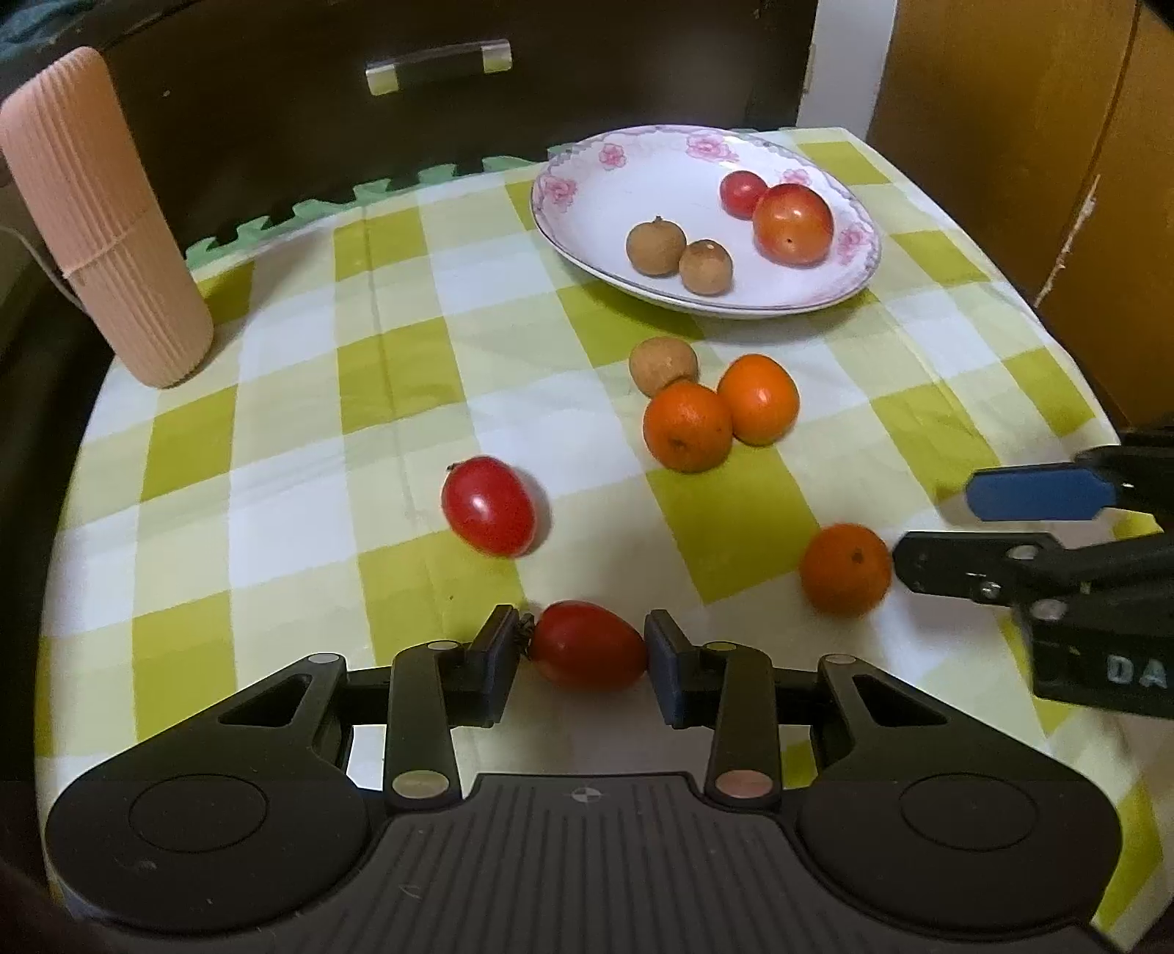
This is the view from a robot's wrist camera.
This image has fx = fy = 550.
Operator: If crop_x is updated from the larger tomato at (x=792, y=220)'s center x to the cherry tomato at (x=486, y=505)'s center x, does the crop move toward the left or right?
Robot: Left
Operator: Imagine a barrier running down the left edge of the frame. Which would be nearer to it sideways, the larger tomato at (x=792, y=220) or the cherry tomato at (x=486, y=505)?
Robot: The cherry tomato
